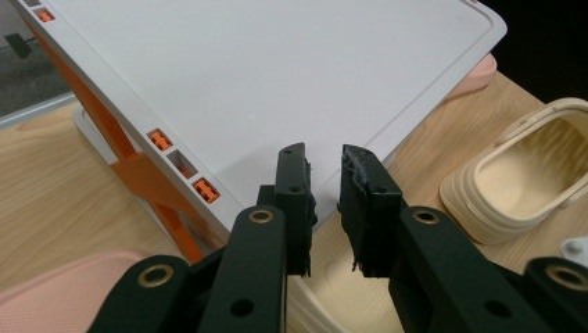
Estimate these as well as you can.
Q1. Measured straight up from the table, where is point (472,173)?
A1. 4.9 centimetres

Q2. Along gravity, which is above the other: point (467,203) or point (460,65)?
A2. point (460,65)

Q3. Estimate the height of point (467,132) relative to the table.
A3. 0.0 centimetres

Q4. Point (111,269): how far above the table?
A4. 1.7 centimetres

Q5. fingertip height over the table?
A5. 17.4 centimetres

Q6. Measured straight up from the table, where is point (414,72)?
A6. 16.0 centimetres

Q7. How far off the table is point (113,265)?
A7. 1.8 centimetres

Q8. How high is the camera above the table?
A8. 26.6 centimetres

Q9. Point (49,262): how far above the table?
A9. 0.0 centimetres

